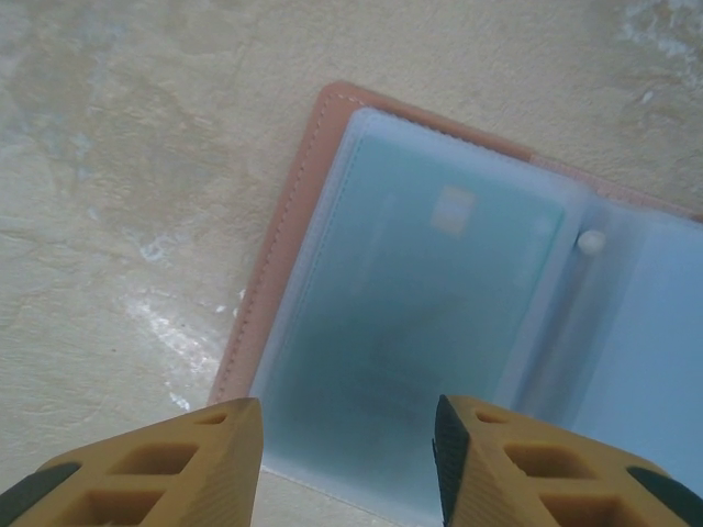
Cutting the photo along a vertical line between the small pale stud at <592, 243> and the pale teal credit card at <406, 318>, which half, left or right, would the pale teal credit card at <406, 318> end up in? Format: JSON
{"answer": "left"}

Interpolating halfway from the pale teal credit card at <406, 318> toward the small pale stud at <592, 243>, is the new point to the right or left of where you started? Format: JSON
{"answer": "right"}

